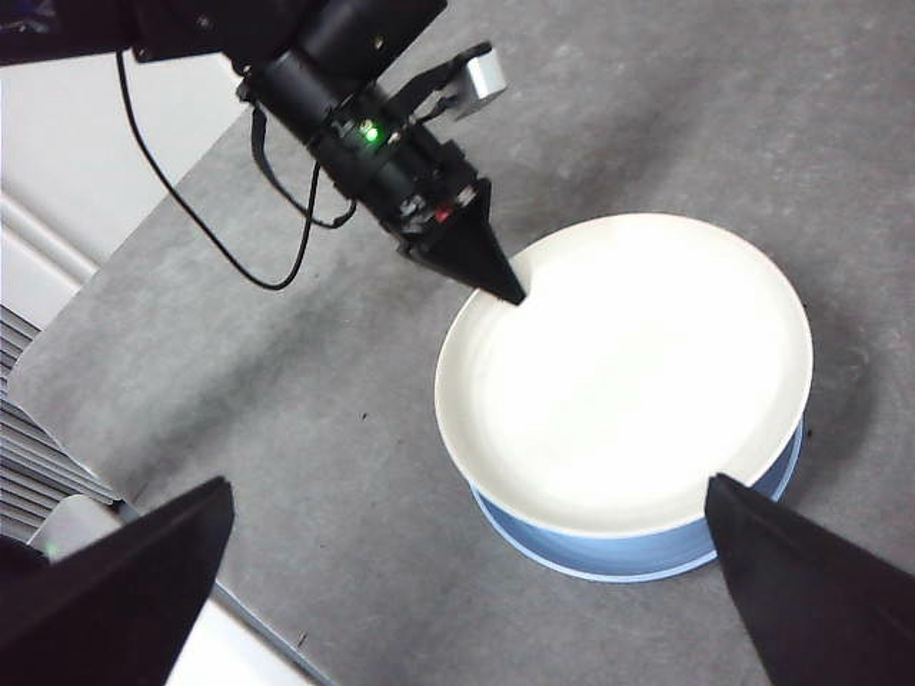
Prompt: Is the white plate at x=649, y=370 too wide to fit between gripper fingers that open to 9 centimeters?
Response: yep

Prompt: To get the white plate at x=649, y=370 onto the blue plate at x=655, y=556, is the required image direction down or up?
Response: down

